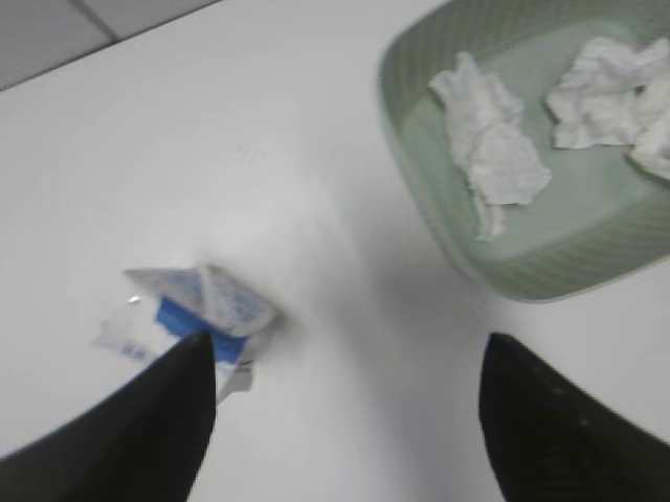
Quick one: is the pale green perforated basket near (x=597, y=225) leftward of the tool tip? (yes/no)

no

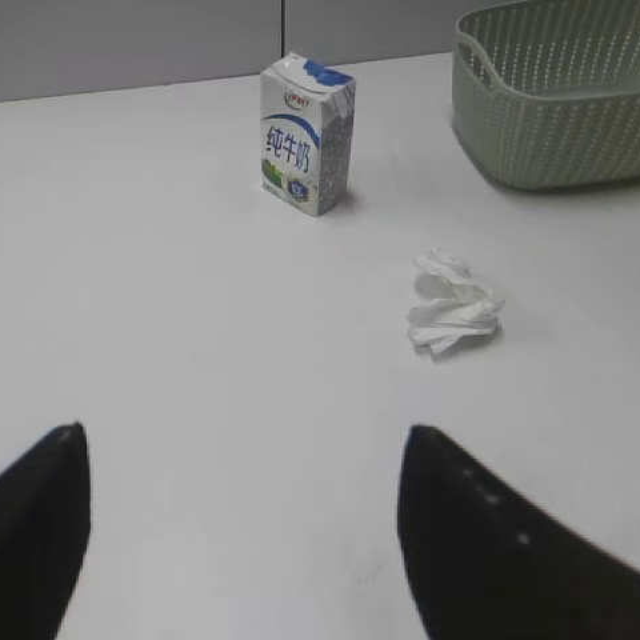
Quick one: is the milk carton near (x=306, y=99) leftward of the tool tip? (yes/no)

no

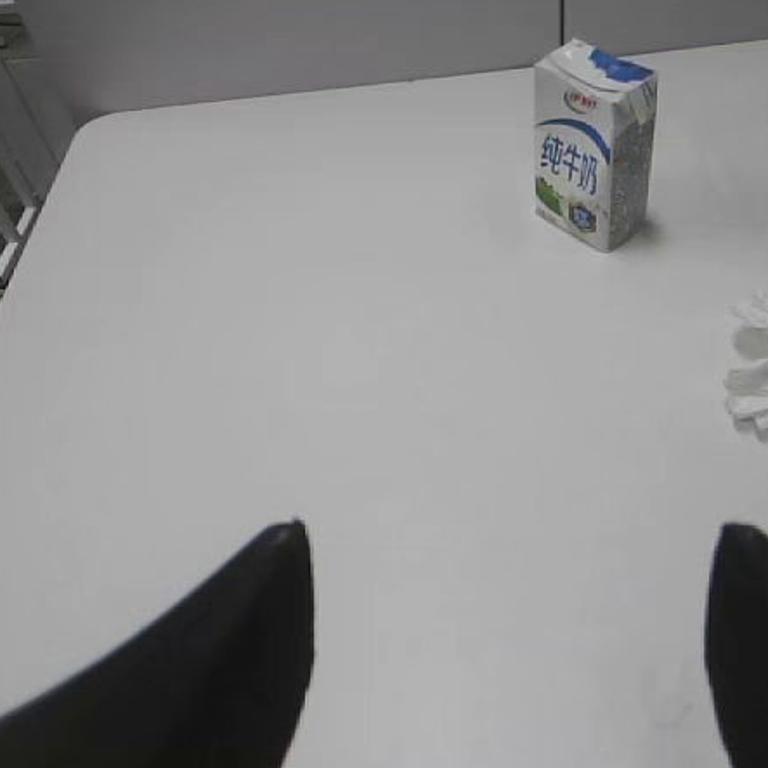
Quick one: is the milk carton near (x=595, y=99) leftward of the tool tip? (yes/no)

no

